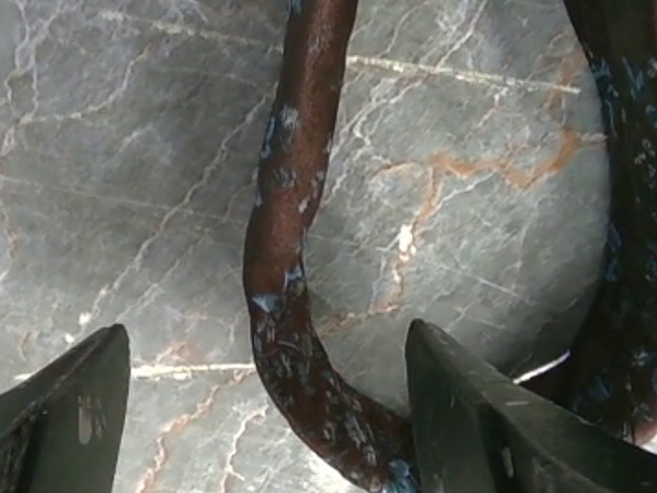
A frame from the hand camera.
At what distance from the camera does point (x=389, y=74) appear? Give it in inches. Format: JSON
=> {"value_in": 5.5}
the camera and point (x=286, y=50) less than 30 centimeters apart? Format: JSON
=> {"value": true}
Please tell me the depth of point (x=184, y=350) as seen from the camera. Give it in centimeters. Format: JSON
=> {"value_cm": 17.1}
